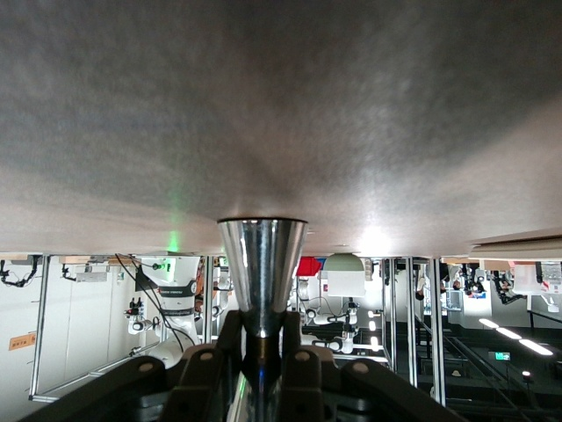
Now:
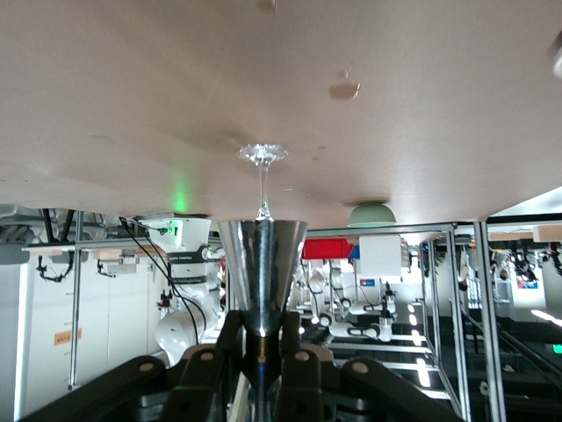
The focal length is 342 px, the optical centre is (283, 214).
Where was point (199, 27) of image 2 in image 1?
hidden
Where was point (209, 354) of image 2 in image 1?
on the gripper
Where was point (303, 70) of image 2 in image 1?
[316, 244]
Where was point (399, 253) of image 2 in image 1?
[364, 275]
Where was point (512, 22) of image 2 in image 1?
[442, 243]
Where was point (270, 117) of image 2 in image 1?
hidden
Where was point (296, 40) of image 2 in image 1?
[316, 242]
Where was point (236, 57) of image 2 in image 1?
hidden
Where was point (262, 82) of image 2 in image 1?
hidden
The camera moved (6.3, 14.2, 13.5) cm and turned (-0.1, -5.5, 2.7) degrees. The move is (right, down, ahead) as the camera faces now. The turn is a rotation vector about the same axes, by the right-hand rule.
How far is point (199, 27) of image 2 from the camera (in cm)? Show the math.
Match in image 1: hidden, so can't triangulate
Depth ≈ 20.7 cm
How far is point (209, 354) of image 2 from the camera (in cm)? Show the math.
Match in image 1: it moves with the camera, so can't triangulate
Depth ≈ 11.9 cm
